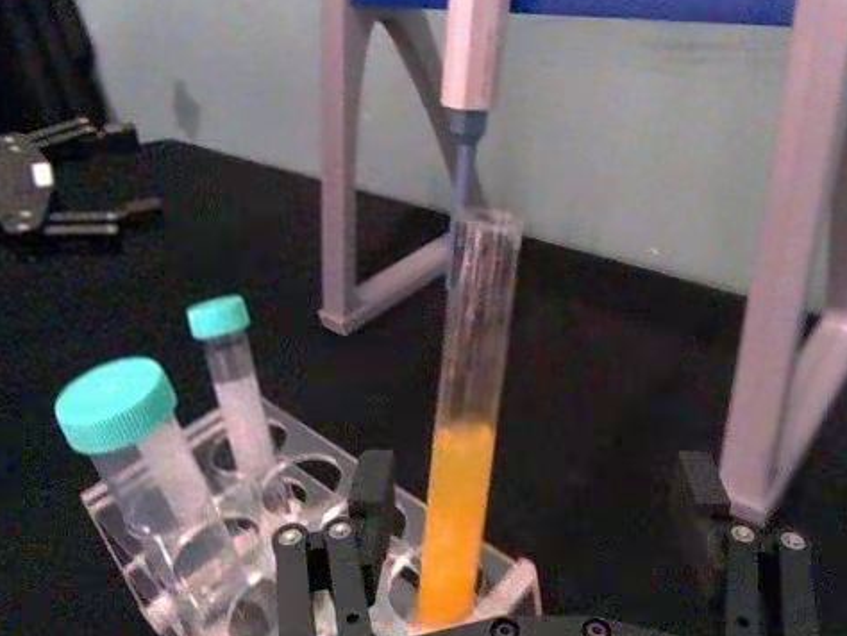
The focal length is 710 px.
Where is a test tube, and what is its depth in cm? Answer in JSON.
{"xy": [490, 236], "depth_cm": 18.2}
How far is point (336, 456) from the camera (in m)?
0.269
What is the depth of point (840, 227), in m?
0.365
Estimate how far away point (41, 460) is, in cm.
38.3
